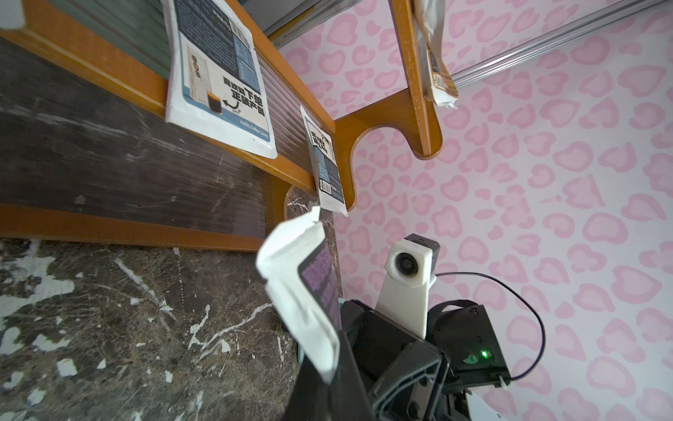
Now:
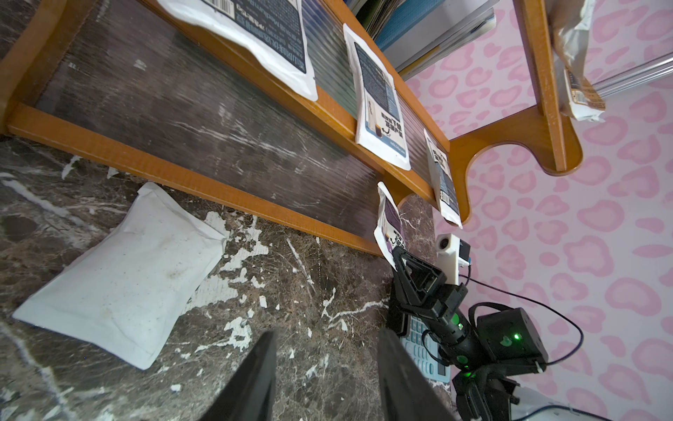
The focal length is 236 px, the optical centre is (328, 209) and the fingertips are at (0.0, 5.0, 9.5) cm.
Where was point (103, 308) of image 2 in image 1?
out of view
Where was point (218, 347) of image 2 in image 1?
out of view
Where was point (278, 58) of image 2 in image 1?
out of view
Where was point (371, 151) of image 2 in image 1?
[201, 133]
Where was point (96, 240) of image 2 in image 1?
out of view
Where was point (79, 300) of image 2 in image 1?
out of view
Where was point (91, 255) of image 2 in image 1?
out of view
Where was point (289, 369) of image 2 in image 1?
out of view
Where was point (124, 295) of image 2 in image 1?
out of view
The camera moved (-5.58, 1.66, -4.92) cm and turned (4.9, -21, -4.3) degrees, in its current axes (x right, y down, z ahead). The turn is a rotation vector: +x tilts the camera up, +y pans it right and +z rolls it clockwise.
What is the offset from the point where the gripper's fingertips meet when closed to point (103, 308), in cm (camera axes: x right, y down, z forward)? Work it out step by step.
Same point in image 1: out of view, so can't triangulate
Estimated depth: about 18.1 cm
Right of the camera: about -17.3 cm
Down from the camera: about 7.1 cm
From the fingertips = (right, down, depth) - fingertips = (-17.3, 7.1, 18.1) - (0.0, 5.0, 9.5) = (-17.3, 2.1, 8.6) cm
Would the fingertips close on that exact spot? no
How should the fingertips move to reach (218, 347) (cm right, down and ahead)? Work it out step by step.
Same point in image 1: out of view, so can't triangulate
Estimated depth: about 24.1 cm
Right of the camera: about -11.3 cm
Down from the camera: about 13.2 cm
From the fingertips = (right, down, depth) - fingertips = (-11.3, 13.2, 24.1) - (0.0, 5.0, 9.5) = (-11.3, 8.2, 14.6) cm
Would the fingertips close on that exact spot? no
